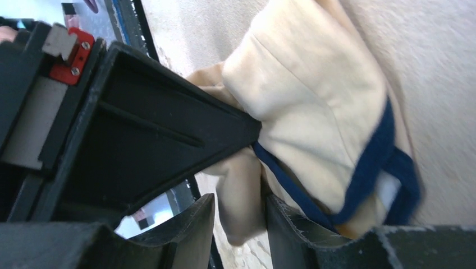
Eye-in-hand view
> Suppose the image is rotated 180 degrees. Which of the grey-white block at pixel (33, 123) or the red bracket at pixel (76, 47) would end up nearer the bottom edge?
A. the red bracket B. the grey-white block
A
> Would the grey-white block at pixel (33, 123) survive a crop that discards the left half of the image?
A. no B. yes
A
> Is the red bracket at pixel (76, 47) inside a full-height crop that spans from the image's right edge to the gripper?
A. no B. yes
A
